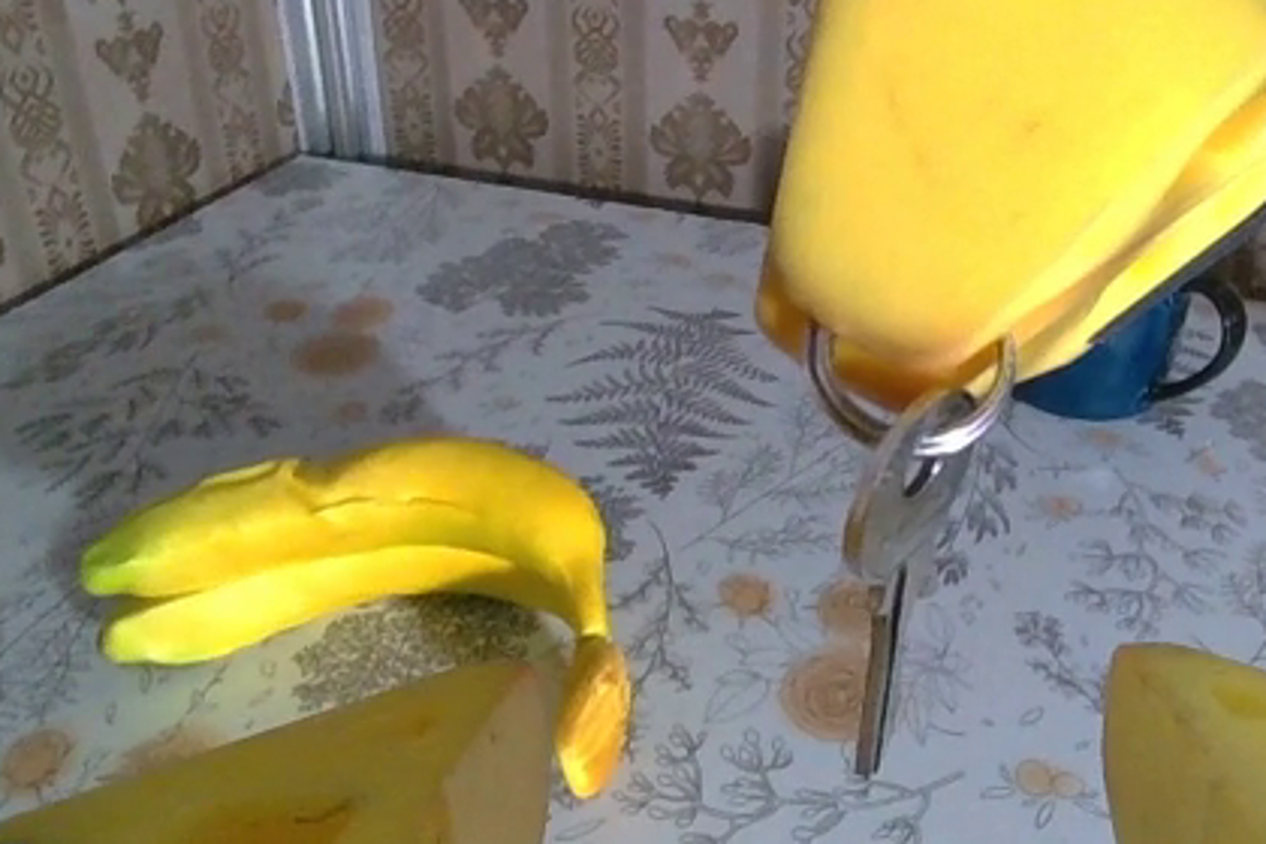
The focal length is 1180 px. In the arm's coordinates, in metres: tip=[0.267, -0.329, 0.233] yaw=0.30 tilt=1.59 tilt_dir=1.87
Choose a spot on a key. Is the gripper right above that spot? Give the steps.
Key: at (890, 522)
Going straight down, the gripper lands at: (825, 711)
Offset right in the image ≈ 0.004 m
Offset up in the image ≈ -0.001 m
Image right, in the arm's axes = (cos(yaw), sin(yaw)) = (cos(0.30), sin(0.30)) = (0.955, 0.296)
Image up, in the arm's axes = (-sin(yaw), cos(yaw)) = (-0.296, 0.955)
Move = offset right × image right + offset up × image up = 0.004 × (0.955, 0.296) + (-0.001) × (-0.296, 0.955) = (0.004, 0.000) m
New position = tip + move = (0.267, -0.329) + (0.004, 0.000) = (0.271, -0.329) m
Length of the move = √(0.004² + 0.000²) = 0.004 m
Lined up (within 0.02 m)? 0.004 < 0.02, so yes
